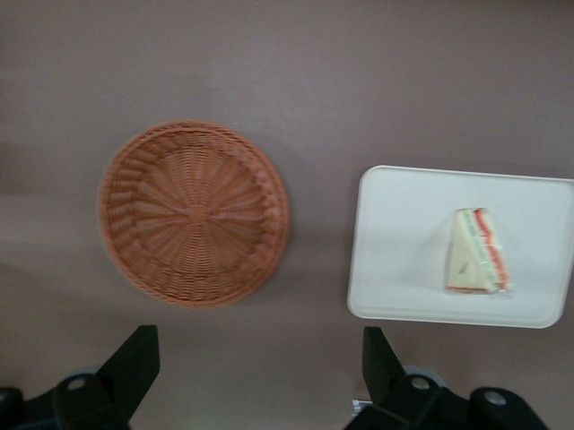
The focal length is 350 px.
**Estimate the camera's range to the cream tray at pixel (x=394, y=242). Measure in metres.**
Roughly 0.593m

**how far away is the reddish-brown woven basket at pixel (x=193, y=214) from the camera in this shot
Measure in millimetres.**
Roughly 572mm

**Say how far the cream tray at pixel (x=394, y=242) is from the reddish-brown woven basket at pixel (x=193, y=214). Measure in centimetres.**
Roughly 34.1cm

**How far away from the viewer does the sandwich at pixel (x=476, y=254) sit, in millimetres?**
Roughly 576mm

